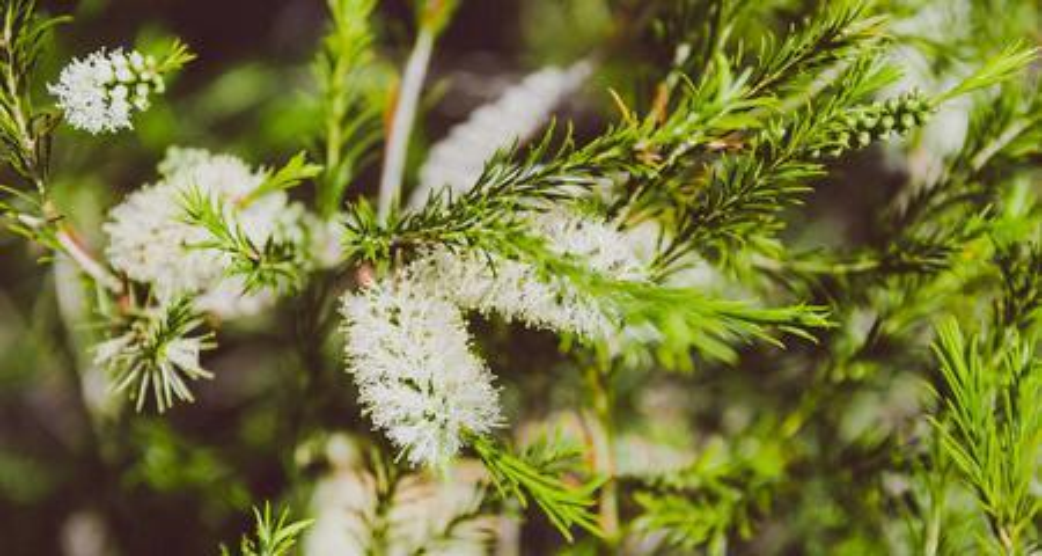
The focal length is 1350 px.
Question: Does the width of the white bottlebrush flower seen at (533,283) exceed 4 centimeters? Write 1 for yes and 0 for no.
Answer: 0

Question: For the stem seen at (404,121) and the white bottlebrush flower seen at (533,283), whose distance to the camera is larger?
Answer: stem

Question: Width of the stem seen at (404,121) please. (in centimeters) Leave out the unit.
Answer: 0.5

